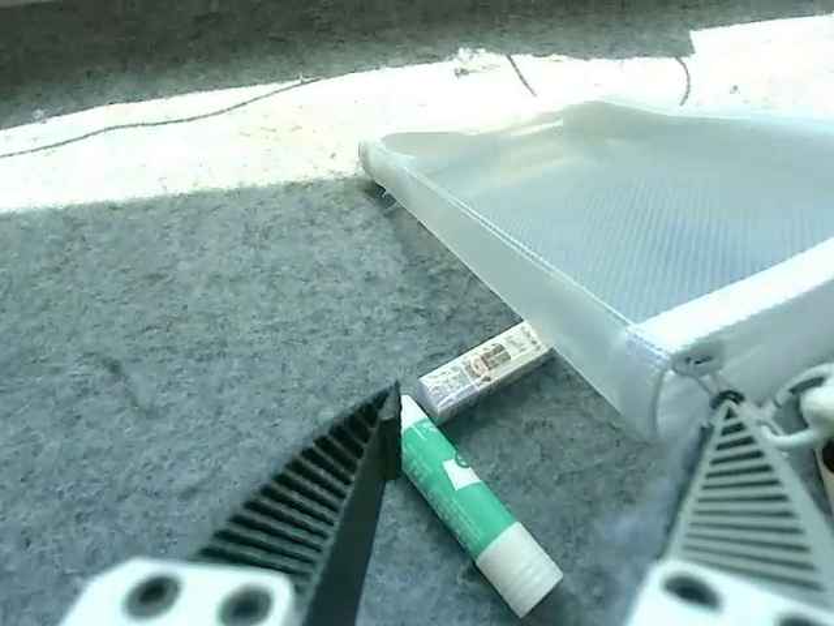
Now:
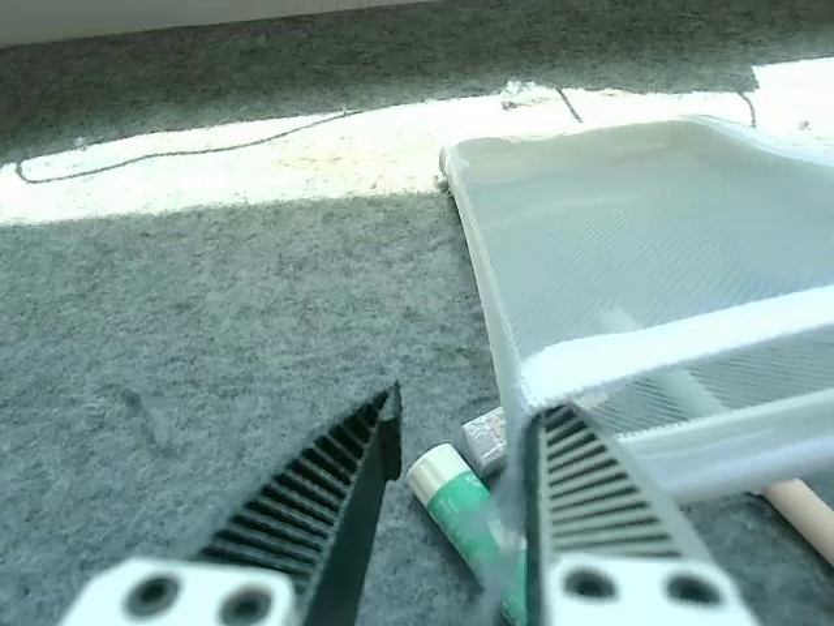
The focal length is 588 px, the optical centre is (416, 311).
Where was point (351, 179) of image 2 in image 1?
[311, 148]
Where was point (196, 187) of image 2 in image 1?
[158, 158]
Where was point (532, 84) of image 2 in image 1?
[482, 50]
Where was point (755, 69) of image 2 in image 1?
[692, 34]
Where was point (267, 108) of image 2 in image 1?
[225, 77]
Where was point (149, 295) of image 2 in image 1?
[121, 267]
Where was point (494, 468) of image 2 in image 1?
[448, 416]
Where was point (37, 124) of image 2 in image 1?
out of view
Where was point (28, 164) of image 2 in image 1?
out of view
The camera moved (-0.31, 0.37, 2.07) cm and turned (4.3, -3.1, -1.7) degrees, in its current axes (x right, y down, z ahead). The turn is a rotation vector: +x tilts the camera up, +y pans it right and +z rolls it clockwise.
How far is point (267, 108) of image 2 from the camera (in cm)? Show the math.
Match in image 1: (225, 77)
Lens distortion: small
Corrected for the turn = (225, 77) rotated by (-4.3, 3.1, 1.7) degrees = (270, 125)
Parallax in y = 125 − 108 = 17 px
Pixels from centre = 125 − 311 = -186 px
Depth = (focal length × move down − pixels from centre × move ahead) ÷ parallax = (588 × 0.37 − (-186) × 2.07) ÷ 17 = (217.56 − (-385.02)) ÷ 17 = 602.58 ÷ 17 = 35.4 cm
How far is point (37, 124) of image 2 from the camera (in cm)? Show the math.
Match in image 1: out of view, so can't triangulate
Depth ≈ 34.4 cm
